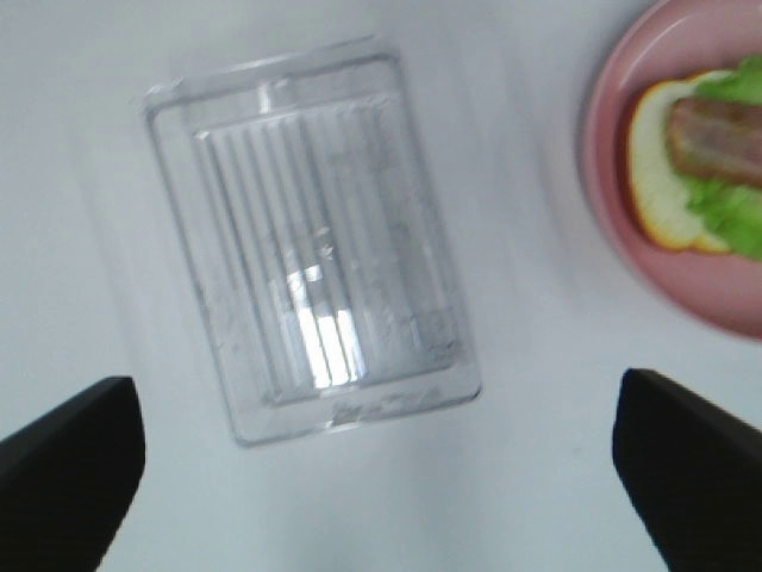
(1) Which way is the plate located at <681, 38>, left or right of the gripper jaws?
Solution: Right.
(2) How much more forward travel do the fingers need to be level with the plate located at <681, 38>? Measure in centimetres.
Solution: 25.7cm.
